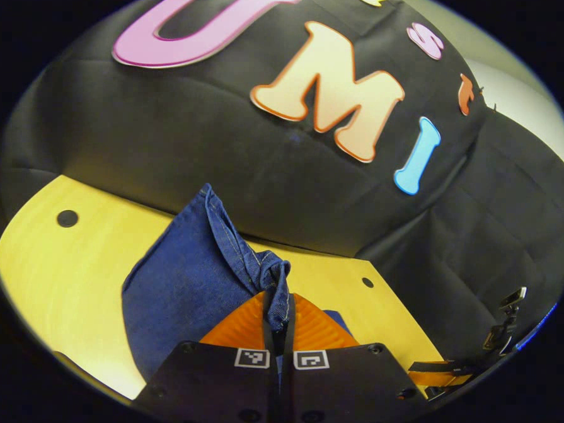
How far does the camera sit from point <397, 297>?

About 54.4 centimeters from the camera.

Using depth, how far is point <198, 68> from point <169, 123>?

roughly 10.6 centimeters

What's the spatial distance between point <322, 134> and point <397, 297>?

Roughly 62.5 centimeters in a straight line.

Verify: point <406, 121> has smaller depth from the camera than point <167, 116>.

no

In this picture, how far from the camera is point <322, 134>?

The depth is 30.8 centimeters.

